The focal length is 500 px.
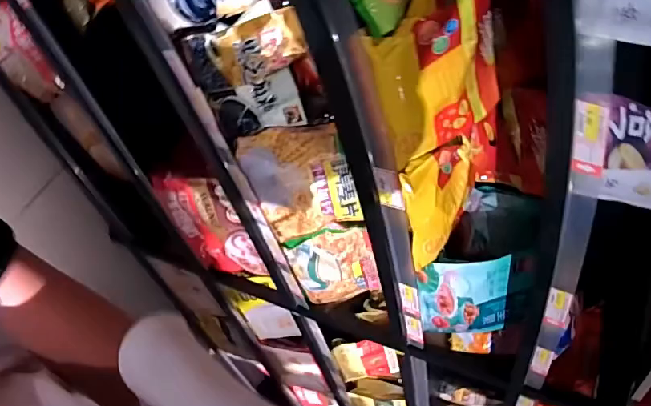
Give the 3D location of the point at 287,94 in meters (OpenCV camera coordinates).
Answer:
(-0.057, -0.174, 0.779)

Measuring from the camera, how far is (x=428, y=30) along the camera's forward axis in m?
0.582

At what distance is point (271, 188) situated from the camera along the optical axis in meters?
0.893

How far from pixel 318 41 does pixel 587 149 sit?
1.076ft

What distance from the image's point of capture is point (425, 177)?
0.778m

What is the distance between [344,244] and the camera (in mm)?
1043

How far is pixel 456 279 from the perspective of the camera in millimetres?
905

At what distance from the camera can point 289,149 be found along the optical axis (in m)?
0.839

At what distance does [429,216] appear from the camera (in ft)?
2.664

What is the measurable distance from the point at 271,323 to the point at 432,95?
1.135 metres

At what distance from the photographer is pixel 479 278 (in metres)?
0.893

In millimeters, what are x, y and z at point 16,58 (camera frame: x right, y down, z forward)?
(-692, -353, 946)

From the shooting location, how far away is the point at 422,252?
87.0 cm

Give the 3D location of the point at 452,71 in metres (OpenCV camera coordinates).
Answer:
(0.180, -0.177, 0.648)
